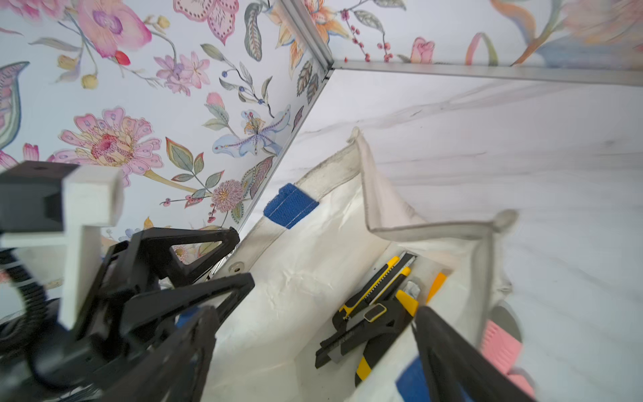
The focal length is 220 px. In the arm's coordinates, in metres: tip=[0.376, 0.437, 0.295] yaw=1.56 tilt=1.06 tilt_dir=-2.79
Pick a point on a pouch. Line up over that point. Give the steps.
Pouch: pixel (313, 244)
Going straight down, the gripper lands at: (424, 323)
Gap right in the image ≈ -0.076 m
Gap up in the image ≈ 0.072 m
Image right, in the arm's axes = (cos(yaw), sin(yaw)) = (cos(1.56), sin(1.56)) = (0.011, 1.000)
Image up, in the arm's axes = (-sin(yaw), cos(yaw)) = (-1.000, 0.011)
Move = gap right · image right + gap up · image up = -0.076 · (0.011, 1.000) + 0.072 · (-1.000, 0.011) = (-0.073, -0.075) m
Target = tip + move = (0.376, 0.437) + (-0.073, -0.075) = (0.303, 0.362) m
Distance to move = √((-0.073)² + (-0.075)²) = 0.105 m
Lined up to begin with (within 0.02 m)? 0.105 ≥ 0.02, so no
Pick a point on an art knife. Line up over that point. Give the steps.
Art knife: pixel (369, 323)
Going straight down, the gripper lands at: (424, 323)
Gap right in the image ≈ -0.055 m
Gap up in the image ≈ -0.001 m
Image right, in the arm's axes = (cos(yaw), sin(yaw)) = (cos(1.56), sin(1.56)) = (0.011, 1.000)
Image up, in the arm's axes = (-sin(yaw), cos(yaw)) = (-1.000, 0.011)
Move = gap right · image right + gap up · image up = -0.055 · (0.011, 1.000) + (-0.001) · (-1.000, 0.011) = (0.000, -0.055) m
Target = tip + move = (0.376, 0.437) + (0.000, -0.055) = (0.376, 0.382) m
Distance to move = √(0.000² + (-0.055)²) = 0.055 m
Lined up to begin with (within 0.02 m)? 0.055 ≥ 0.02, so no
